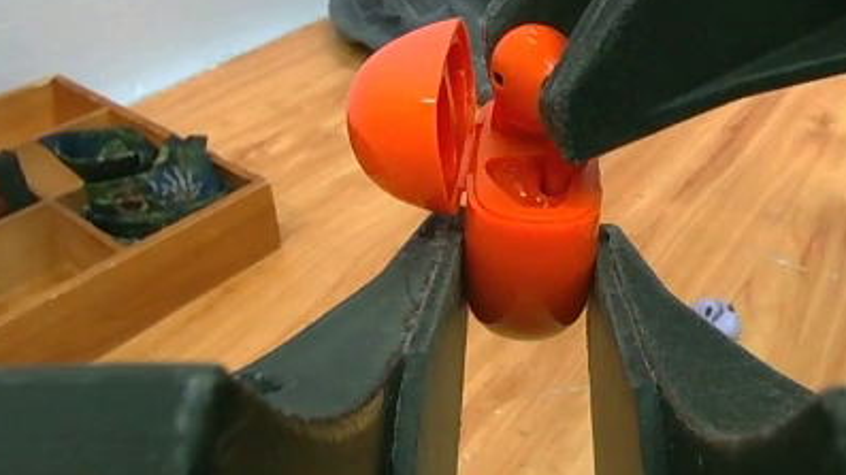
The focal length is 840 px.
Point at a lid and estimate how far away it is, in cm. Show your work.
Position in the image: (414, 92)
Edge pixels: (348, 117), (474, 117)
Apparent span = 474 - 348 = 126 px
Physical span ≈ 1.9 cm
Distance from the camera = focal length * physical span / apparent span = 840 * 1.9 / 126 = 12.7 cm
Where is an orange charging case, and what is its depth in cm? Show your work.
Position in the image: (442, 154)
Edge pixels: (439, 25), (524, 337)
Apparent span = sqrt((524 - 439)^2 + (337 - 25)^2) = 323 px
Physical span ≈ 4.9 cm
Distance from the camera = focal length * physical span / apparent span = 840 * 4.9 / 323 = 12.7 cm
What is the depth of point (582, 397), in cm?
40.5
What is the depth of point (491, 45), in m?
0.127
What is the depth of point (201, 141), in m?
0.499
